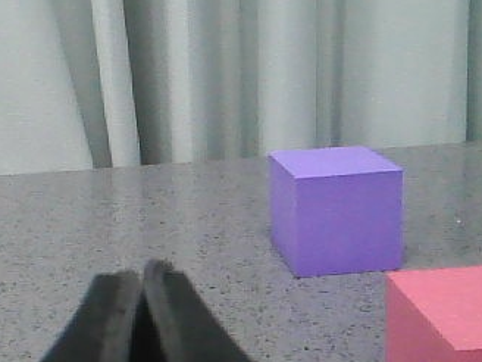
Edge to edge, the purple block at column 334, row 196 spans 7.9cm.
The estimated depth of the purple block at column 334, row 196 from the camera is 40.3cm.
